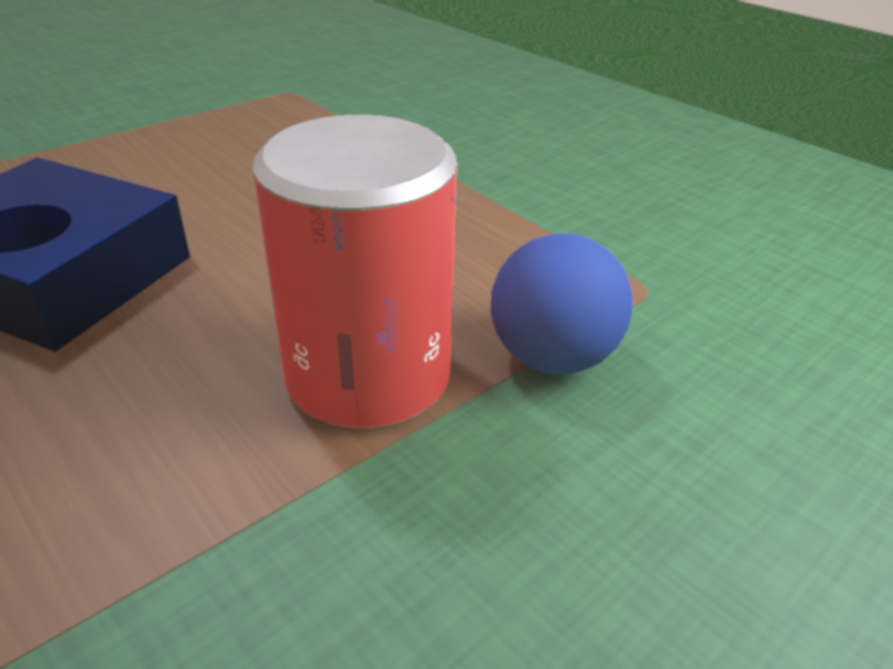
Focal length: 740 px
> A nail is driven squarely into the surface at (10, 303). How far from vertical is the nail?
approximately 90 degrees
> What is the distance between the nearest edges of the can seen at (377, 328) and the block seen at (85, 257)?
approximately 10.2 cm
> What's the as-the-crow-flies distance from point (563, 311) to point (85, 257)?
approximately 22.2 cm
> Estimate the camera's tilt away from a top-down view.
approximately 52 degrees
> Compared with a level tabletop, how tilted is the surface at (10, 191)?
approximately 0 degrees
